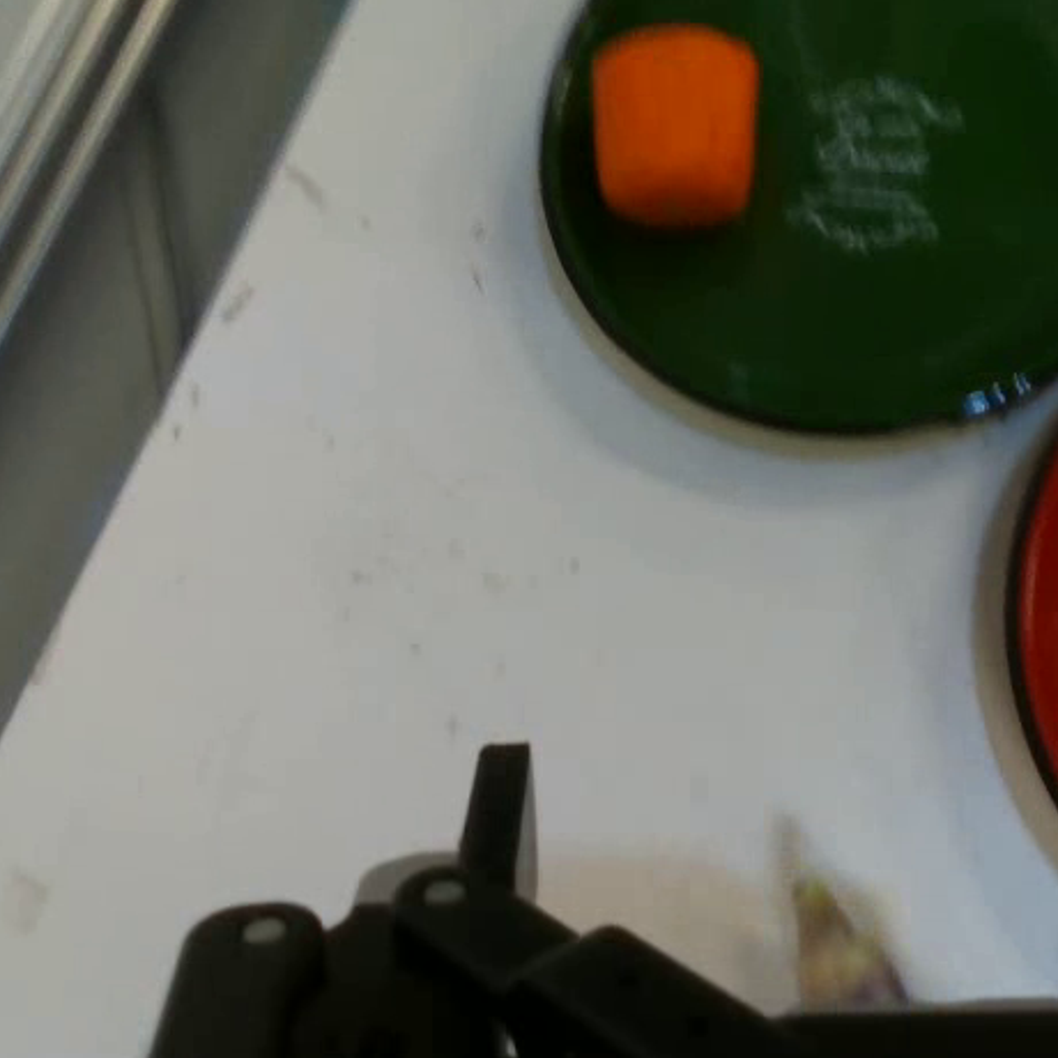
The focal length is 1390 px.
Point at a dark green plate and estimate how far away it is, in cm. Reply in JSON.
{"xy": [976, 175], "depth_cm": 50.0}
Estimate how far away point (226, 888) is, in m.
0.490
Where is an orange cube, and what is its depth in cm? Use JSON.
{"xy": [675, 83], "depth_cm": 46.8}
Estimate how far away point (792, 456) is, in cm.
48.9
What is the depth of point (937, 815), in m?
0.448
